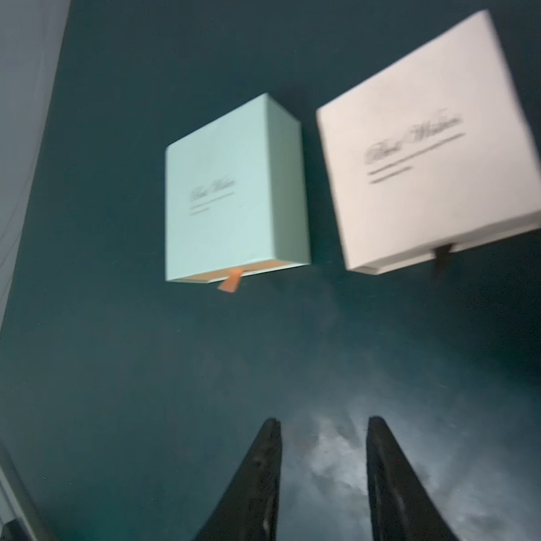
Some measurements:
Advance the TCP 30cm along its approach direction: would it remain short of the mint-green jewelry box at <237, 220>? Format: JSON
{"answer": false}
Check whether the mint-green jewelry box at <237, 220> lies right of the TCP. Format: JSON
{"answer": false}
